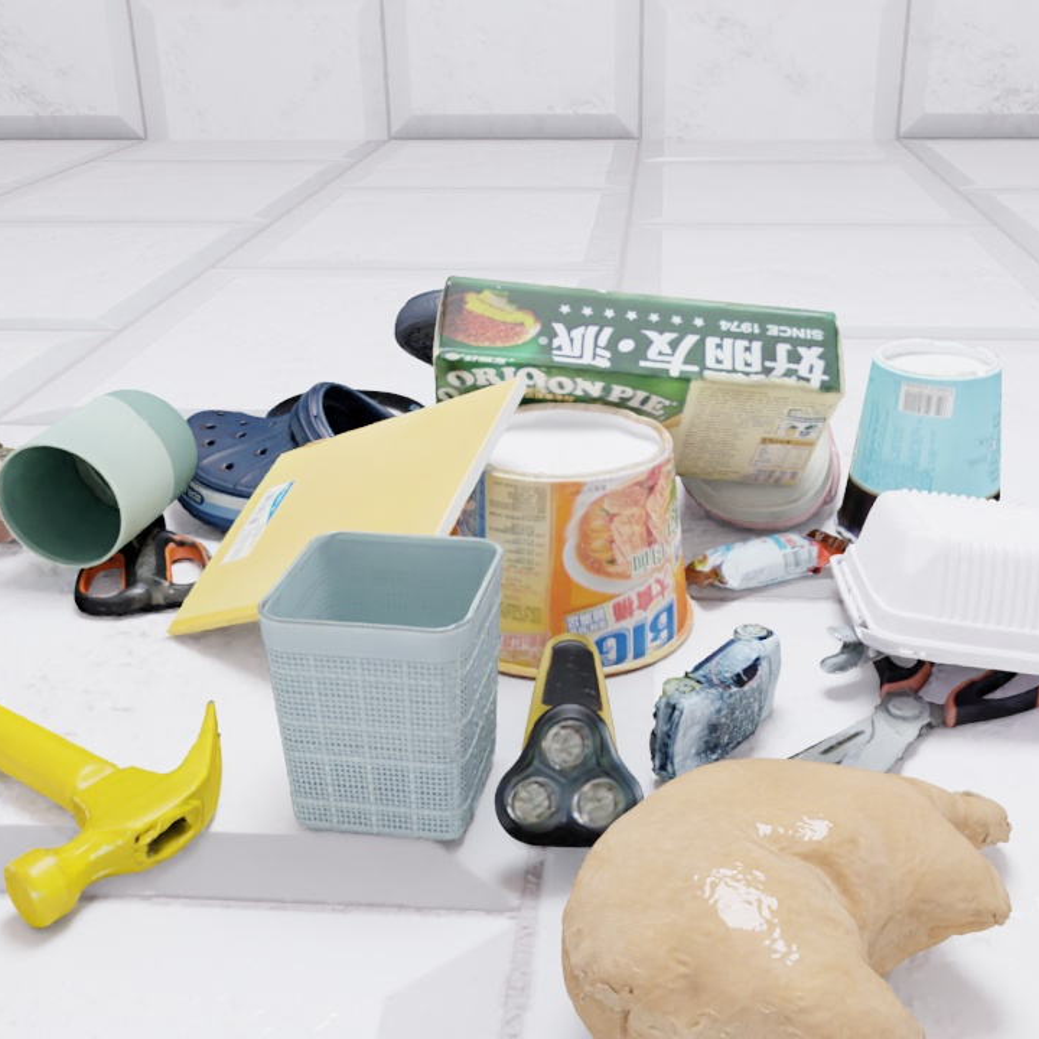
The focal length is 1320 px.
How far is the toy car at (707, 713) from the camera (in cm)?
63.1
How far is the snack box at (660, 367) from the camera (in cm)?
81.5
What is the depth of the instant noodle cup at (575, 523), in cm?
74.4
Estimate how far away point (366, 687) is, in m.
0.541
